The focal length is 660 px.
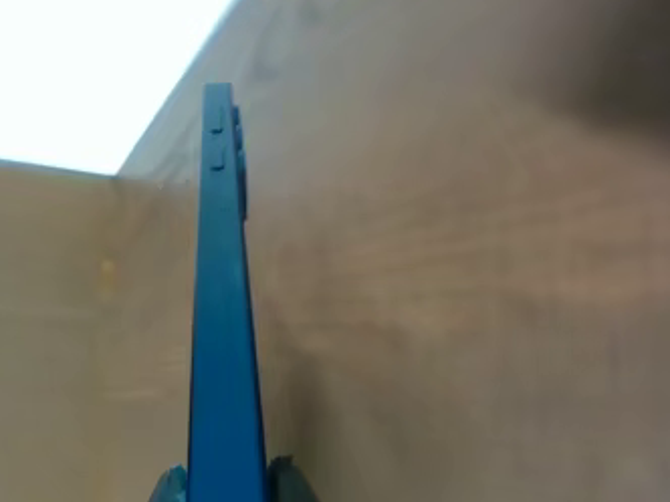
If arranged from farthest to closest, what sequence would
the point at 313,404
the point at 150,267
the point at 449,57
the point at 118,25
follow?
the point at 150,267 > the point at 118,25 > the point at 313,404 > the point at 449,57

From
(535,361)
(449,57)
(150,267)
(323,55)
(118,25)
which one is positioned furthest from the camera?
(150,267)

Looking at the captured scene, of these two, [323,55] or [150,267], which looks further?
[150,267]

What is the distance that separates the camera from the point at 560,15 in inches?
11.08

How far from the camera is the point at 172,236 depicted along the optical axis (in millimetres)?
674

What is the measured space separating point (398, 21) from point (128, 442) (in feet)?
1.882

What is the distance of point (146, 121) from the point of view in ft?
2.664

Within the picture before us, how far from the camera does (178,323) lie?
63.1 centimetres

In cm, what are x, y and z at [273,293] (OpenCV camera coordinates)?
(-4.5, 3.0, 46.3)

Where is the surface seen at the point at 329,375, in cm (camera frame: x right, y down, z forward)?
(-0.4, 7.4, 39.0)

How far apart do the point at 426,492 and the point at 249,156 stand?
0.310 m

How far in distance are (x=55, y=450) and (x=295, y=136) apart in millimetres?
620

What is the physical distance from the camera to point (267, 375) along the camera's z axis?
1.501 ft

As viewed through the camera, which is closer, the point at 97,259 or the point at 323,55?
the point at 323,55

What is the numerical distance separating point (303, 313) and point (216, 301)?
0.330 meters

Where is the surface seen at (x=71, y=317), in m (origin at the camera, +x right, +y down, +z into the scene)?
(-0.378, 0.095, 0.891)

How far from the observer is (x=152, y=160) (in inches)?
30.63

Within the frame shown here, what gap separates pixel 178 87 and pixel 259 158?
0.865 ft

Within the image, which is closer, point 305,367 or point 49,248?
point 305,367

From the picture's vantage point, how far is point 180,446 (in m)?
0.587

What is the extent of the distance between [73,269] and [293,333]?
0.591 m

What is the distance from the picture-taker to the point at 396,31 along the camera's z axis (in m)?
0.373

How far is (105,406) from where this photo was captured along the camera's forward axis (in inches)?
33.43
